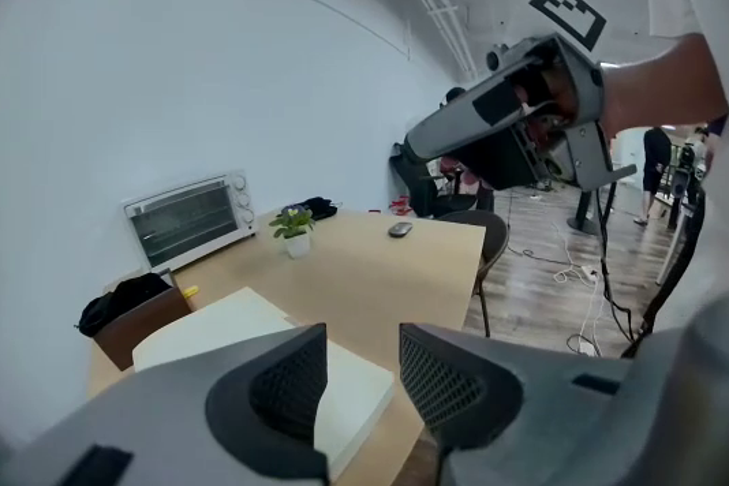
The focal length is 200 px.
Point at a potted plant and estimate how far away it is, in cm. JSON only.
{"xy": [294, 220], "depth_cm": 53.2}
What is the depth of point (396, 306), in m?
0.358
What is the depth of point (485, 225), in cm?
91.5
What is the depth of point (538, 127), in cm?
13.2
